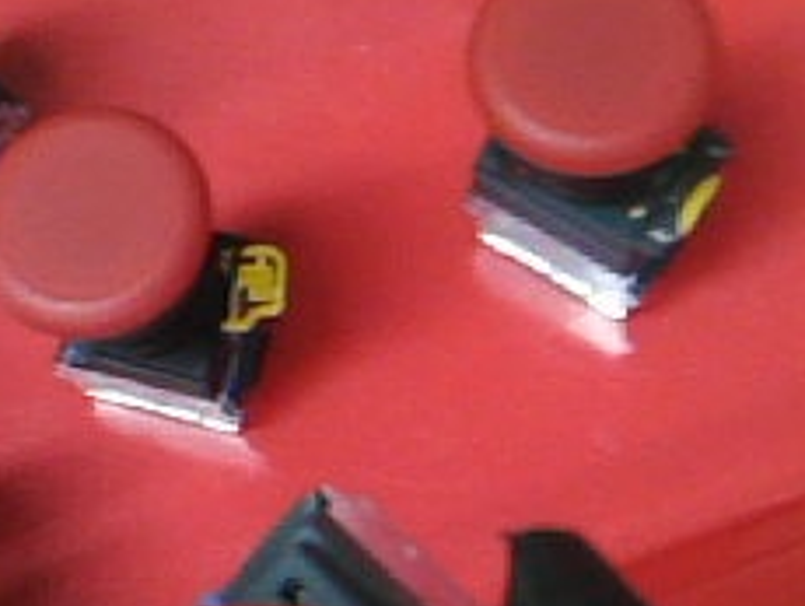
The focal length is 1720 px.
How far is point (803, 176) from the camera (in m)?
0.325
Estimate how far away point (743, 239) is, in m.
0.323
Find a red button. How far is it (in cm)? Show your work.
Location: (593, 47)
Edge pixels: (470, 61), (712, 61)
Apparent span = 712 - 470 = 242 px
True span ~ 3.6 cm
Depth = focal length * true span / apparent span = 1720 * 3.6 / 242 = 25.6 cm
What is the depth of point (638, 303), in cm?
31.5
